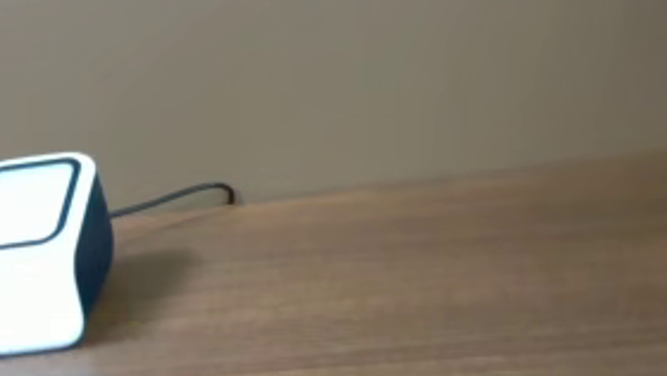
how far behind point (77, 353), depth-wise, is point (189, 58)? ~120 mm.
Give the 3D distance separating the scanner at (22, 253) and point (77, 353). ~69 mm.
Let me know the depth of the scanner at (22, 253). ~466 mm.
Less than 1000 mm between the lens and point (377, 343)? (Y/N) Y.
